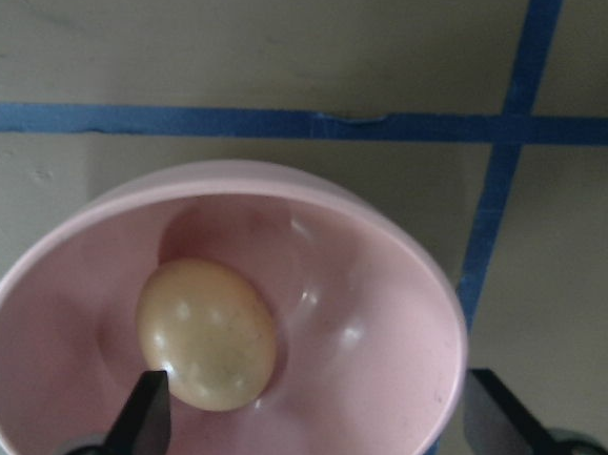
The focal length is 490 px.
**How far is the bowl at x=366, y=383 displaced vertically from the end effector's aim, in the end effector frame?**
0.4 centimetres down.

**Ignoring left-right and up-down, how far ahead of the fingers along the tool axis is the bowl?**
0.6 centimetres.

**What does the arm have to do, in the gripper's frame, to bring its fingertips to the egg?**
3.5 centimetres left; 1.8 centimetres up; 0.3 centimetres forward.

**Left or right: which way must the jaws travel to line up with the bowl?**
Right.

